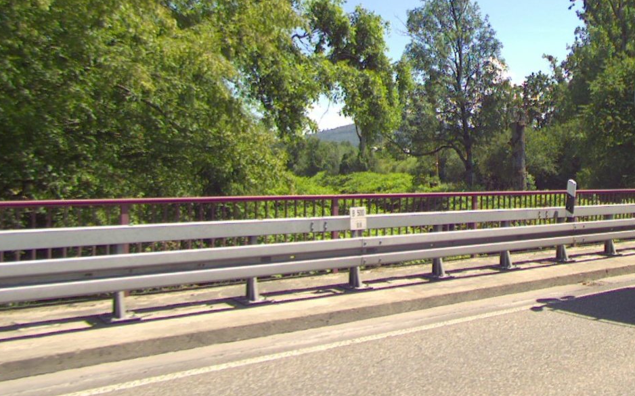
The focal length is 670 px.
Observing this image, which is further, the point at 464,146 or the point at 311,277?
the point at 464,146

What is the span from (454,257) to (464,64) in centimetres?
5179

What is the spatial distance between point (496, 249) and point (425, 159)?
61098 mm

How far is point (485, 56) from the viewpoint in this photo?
59737mm

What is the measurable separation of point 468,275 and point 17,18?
771 cm

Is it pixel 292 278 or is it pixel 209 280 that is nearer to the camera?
pixel 209 280

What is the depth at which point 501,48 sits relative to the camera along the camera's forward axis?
58298mm

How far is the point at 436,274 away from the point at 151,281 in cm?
377

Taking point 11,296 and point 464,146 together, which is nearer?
point 11,296

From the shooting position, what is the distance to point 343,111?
14850 mm

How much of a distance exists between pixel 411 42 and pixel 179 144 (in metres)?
49.1

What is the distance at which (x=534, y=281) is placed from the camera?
852cm

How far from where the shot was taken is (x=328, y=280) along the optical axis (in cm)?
816

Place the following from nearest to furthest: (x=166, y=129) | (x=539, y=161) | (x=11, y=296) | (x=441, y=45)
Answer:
1. (x=11, y=296)
2. (x=166, y=129)
3. (x=441, y=45)
4. (x=539, y=161)

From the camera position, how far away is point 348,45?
55.1 feet

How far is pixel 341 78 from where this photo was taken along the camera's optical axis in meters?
15.3

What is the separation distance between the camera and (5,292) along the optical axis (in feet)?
18.4

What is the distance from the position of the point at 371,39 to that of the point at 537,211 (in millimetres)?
8638

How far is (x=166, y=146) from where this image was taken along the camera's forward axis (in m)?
12.1

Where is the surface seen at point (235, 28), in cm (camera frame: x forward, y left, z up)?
(1164, 135, 279)

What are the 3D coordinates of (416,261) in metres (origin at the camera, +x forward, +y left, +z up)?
(9.52, -1.43, -0.88)

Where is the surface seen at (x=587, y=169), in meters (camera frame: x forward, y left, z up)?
(60.78, -25.57, 2.53)

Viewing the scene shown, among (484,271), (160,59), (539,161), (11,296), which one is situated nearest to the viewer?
(11,296)
